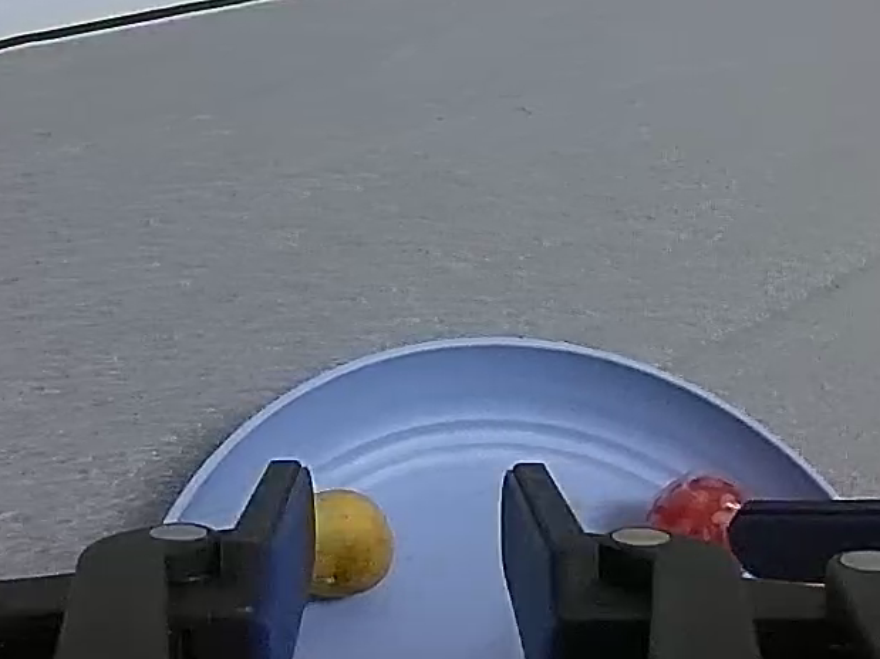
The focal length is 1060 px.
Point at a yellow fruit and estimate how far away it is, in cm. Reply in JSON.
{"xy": [350, 541], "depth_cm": 23.5}
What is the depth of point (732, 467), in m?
0.282
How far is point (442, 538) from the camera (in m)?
0.261
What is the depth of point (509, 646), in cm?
24.5
